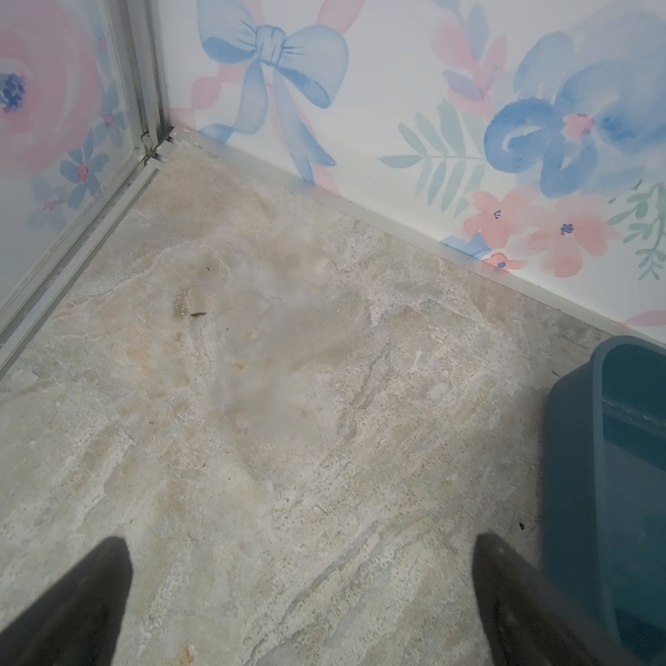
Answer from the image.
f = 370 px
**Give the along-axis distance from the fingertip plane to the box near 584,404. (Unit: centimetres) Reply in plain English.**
Along where the gripper points, the separation between its tips and the box near 584,404 is 17.2 centimetres.

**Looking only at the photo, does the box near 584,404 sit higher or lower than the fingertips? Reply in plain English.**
In the photo, the box near 584,404 appears higher than the fingertips.

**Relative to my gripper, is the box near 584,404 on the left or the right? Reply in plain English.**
Horizontally, the box near 584,404 is offset from the gripper to the right.

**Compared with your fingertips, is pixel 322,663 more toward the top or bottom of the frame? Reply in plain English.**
Pixel 322,663 is nearer the bottom of the frame than the fingertips.

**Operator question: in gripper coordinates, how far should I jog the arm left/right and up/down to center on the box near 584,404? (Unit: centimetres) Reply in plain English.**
The sideways and vertical offset from the gripper's axis to the box near 584,404 is 21.7 centimetres right and 8.3 centimetres down.

